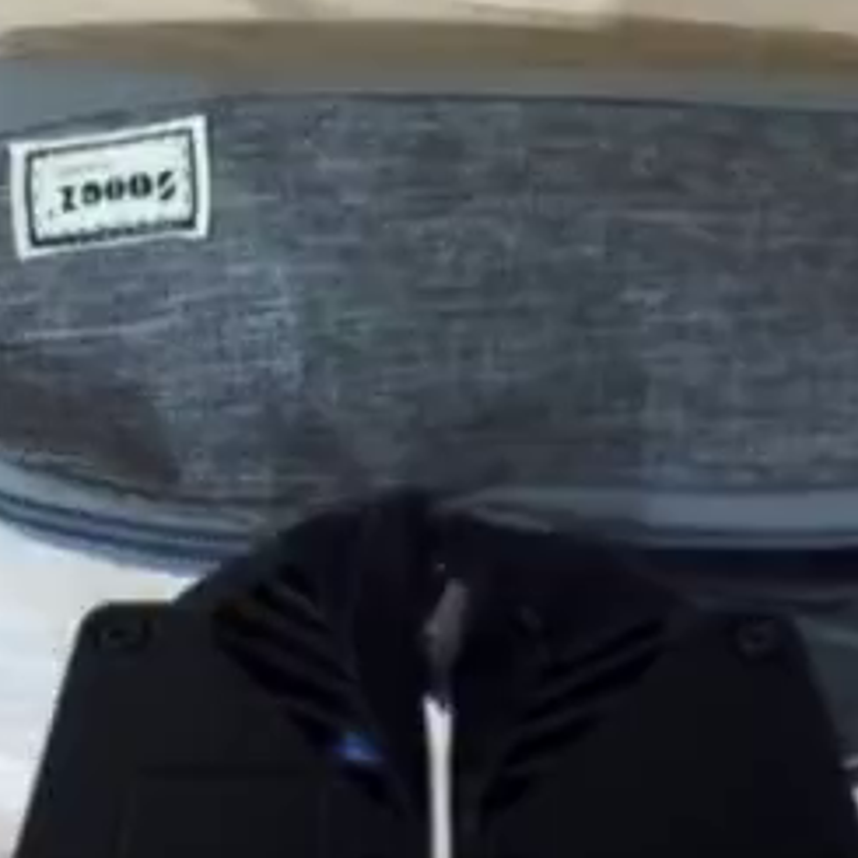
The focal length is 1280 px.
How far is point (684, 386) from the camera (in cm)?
20.7
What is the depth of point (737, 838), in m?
0.12
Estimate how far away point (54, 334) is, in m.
0.22
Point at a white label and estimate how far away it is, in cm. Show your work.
Position in the image: (103, 194)
Opposite edges: (104, 133), (118, 244)
Size in pixels = √((118 − 104)² + (244 − 133)²) = 112 px
Actual size ≈ 2.0 cm
Depth = focal length × actual size / size in pixels = 1280 × 2.0 / 112 = 22.9 cm
